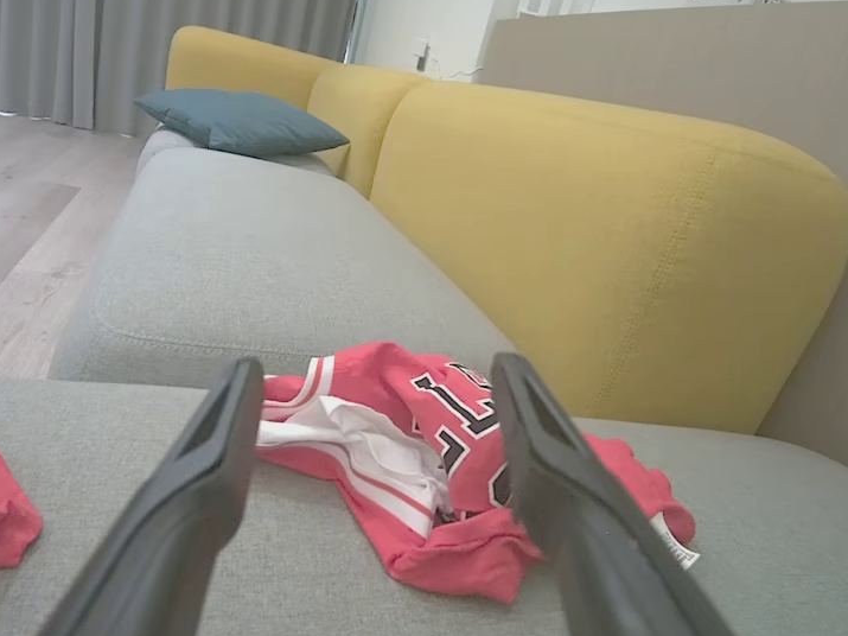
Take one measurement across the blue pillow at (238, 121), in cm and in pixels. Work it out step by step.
Physical span ≈ 63.5 cm
Edges: (138, 105), (347, 140)
Span in the image = √((347 − 138)² + (140 − 105)²) = 212 px
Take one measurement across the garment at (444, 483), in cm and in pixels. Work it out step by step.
Physical span ≈ 16.2 cm
Edges: (311, 362), (532, 563)
Span in the image = √((532 − 311)² + (563 − 362)²) = 299 px
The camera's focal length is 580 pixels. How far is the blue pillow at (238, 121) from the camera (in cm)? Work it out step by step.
Distance = focal length × physical span ÷ span in the image = 580 × 63.5 ÷ 212 = 173.7 cm
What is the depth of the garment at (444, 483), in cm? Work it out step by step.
Distance = focal length × physical span ÷ span in the image = 580 × 16.2 ÷ 299 = 31.4 cm
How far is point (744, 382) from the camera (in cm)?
73.5
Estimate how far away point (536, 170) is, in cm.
88.5
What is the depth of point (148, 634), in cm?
6.1
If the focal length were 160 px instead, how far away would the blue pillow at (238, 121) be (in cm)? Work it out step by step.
Distance = focal length × physical span ÷ span in the image = 160 × 63.5 ÷ 212 = 47.9 cm
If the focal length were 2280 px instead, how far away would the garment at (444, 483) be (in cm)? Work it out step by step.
Distance = focal length × physical span ÷ span in the image = 2280 × 16.2 ÷ 299 = 123.5 cm
